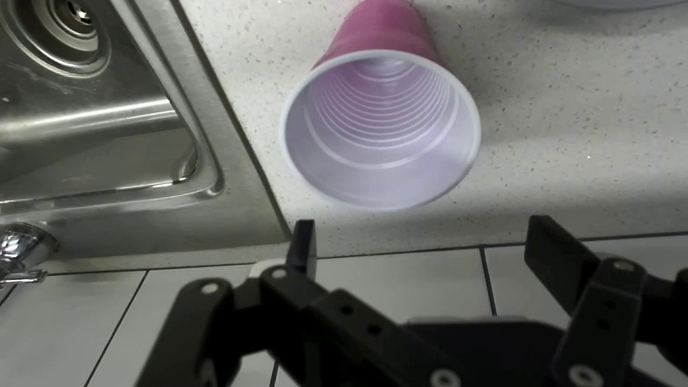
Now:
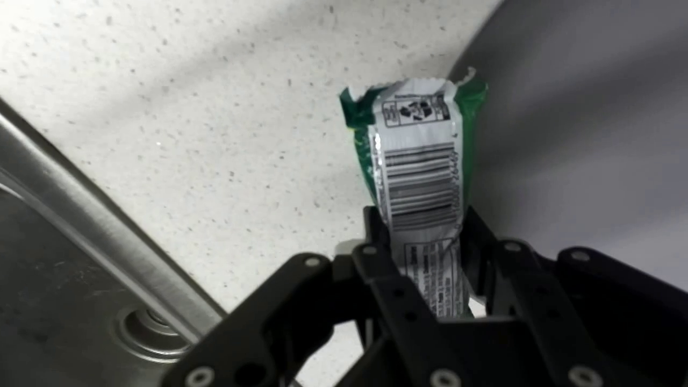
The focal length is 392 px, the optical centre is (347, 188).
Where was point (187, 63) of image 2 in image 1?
out of view
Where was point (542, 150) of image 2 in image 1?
out of view
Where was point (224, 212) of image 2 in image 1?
out of view
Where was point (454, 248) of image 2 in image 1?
out of view
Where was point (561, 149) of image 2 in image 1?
out of view
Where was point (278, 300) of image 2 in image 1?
on the gripper
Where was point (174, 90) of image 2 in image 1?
out of view
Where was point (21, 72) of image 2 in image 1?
out of view
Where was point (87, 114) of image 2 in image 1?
out of view
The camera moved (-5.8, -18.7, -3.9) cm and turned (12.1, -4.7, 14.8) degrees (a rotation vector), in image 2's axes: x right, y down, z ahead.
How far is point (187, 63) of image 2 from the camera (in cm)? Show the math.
Same point in image 1: out of view, so can't triangulate
Depth by eye ≈ 19.1 cm
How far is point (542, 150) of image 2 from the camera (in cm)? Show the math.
Same point in image 1: out of view, so can't triangulate
Depth by eye ≈ 21.6 cm
